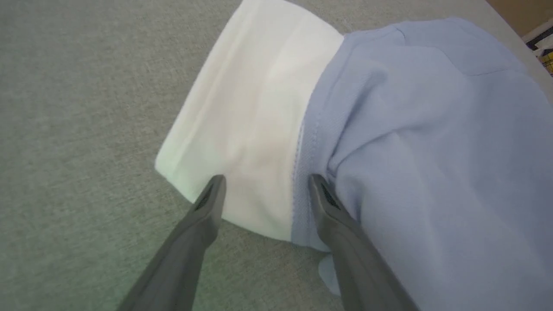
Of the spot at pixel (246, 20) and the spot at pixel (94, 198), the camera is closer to the spot at pixel (94, 198).
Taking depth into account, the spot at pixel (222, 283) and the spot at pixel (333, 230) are 6cm apart.
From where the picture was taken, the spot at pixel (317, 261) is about 11cm away.
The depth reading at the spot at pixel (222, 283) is 10cm.
